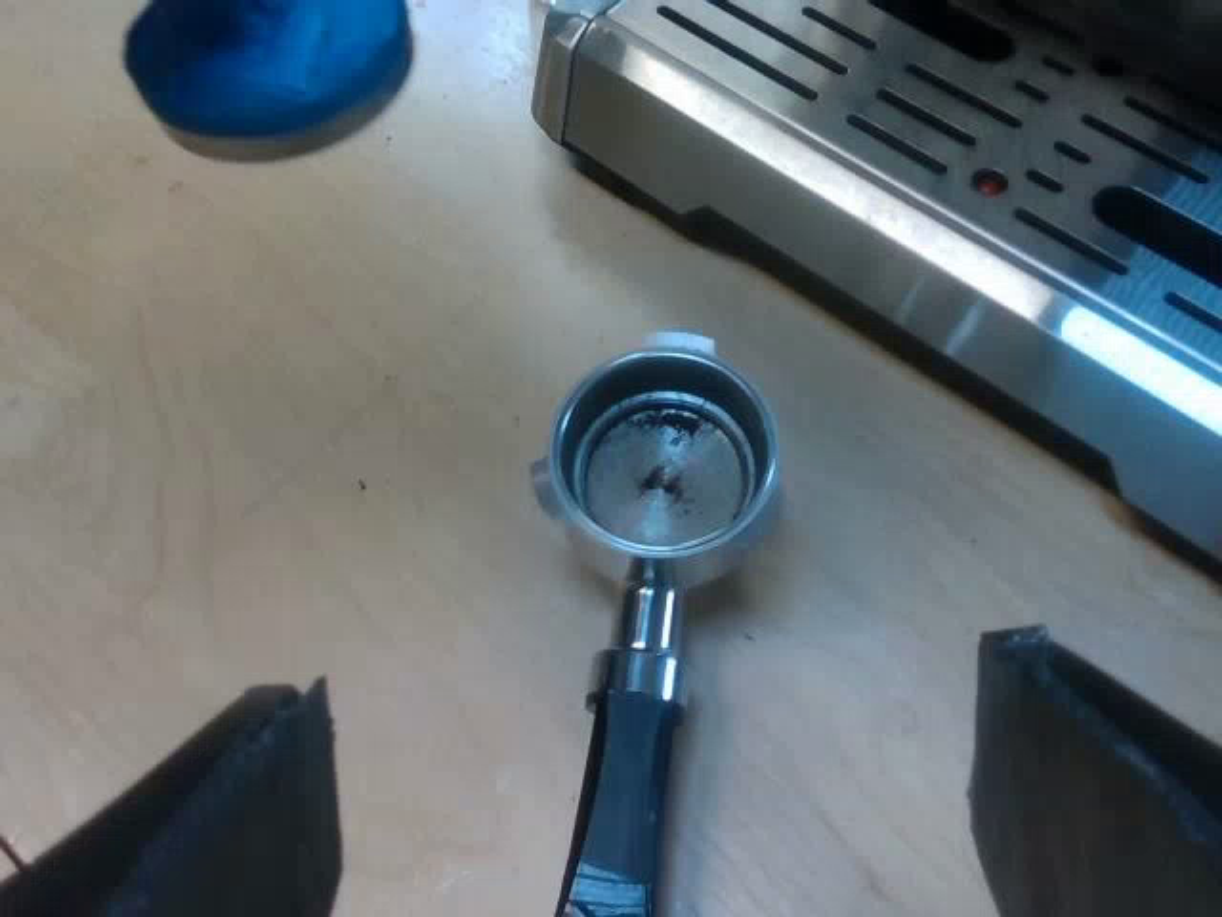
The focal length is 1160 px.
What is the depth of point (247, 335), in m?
0.40
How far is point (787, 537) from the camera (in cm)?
35.5
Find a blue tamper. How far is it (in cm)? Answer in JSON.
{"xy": [266, 67], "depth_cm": 19.5}
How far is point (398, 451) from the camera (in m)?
0.37
